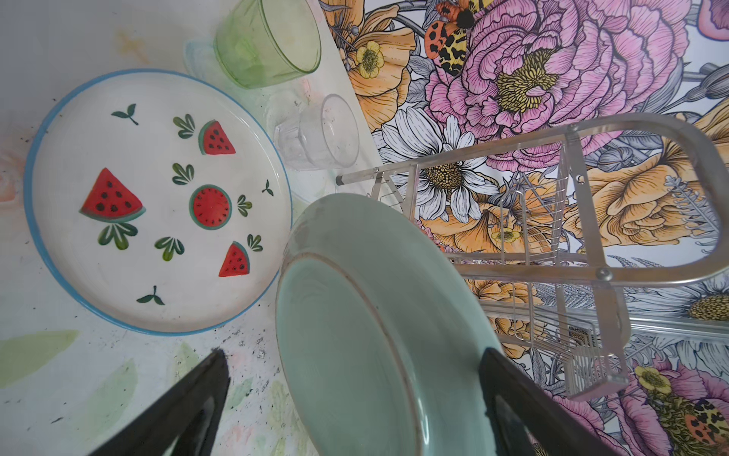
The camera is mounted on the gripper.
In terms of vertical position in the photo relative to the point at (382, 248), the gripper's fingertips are further down.
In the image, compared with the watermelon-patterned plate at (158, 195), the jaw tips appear lower.
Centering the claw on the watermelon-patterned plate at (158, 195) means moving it 15.7 cm left and 1.1 cm up.
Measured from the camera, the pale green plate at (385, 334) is 11.6 cm away.
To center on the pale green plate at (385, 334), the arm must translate right.
